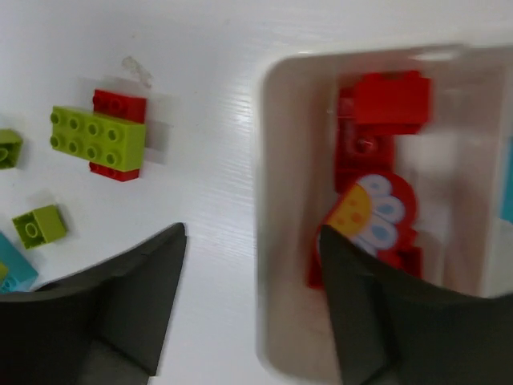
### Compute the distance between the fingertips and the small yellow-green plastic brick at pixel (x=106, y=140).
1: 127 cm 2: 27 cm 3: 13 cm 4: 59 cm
3

